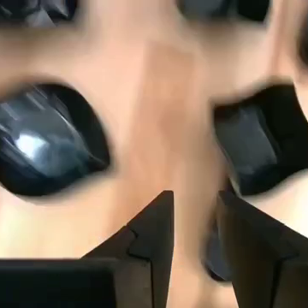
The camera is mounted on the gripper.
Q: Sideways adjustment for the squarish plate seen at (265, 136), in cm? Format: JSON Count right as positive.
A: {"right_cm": 7.0}
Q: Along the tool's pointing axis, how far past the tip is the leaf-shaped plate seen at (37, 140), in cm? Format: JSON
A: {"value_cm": 9.0}
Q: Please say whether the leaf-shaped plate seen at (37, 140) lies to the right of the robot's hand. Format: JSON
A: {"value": false}
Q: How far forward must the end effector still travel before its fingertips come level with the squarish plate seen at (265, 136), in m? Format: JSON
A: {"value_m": 0.134}
